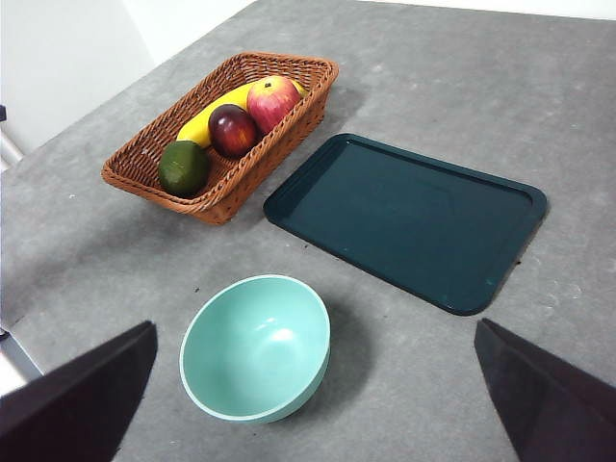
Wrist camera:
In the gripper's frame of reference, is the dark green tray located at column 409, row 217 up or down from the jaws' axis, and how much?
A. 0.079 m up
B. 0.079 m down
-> B
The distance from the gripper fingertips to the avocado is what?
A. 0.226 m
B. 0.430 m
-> B
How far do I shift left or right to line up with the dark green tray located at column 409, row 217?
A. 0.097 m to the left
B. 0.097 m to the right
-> B
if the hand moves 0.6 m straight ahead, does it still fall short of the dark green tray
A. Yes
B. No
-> B
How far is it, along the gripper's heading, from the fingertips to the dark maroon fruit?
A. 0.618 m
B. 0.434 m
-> B
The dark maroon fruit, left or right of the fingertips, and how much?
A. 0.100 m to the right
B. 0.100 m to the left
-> B
